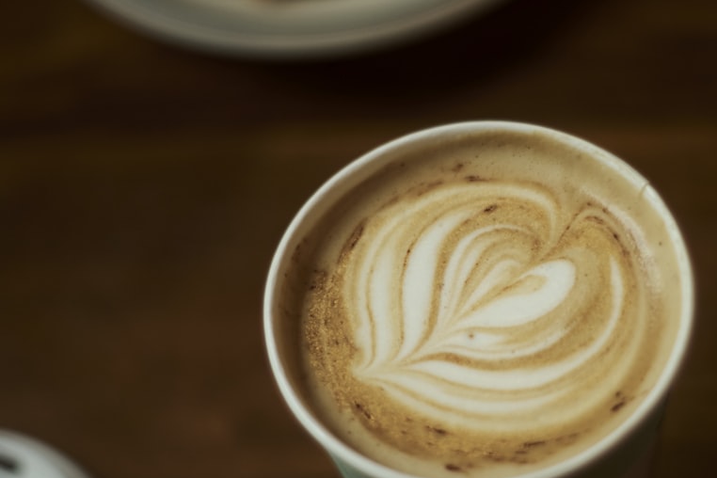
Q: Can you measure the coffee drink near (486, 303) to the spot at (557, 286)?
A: Just about 1.6 cm.
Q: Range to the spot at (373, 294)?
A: It's roughly 27.4 cm from the lens.
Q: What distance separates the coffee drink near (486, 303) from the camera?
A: It's roughly 27.2 cm from the lens.
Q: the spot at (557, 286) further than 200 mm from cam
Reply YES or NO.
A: YES
